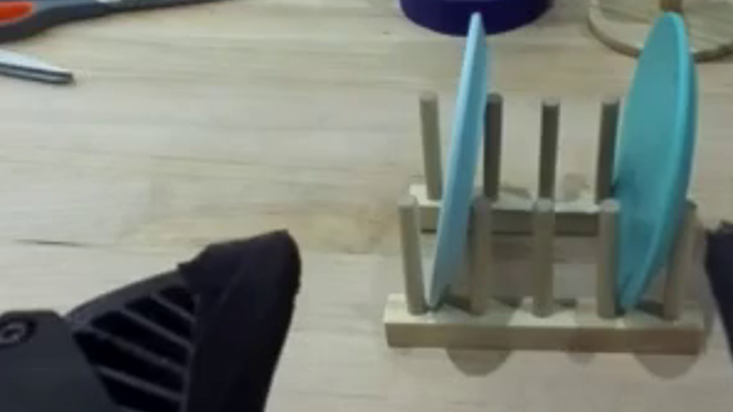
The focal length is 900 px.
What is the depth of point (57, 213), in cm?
43.2
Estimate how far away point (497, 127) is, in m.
0.366
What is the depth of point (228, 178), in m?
0.449
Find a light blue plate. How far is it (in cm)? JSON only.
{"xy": [462, 161], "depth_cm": 30.2}
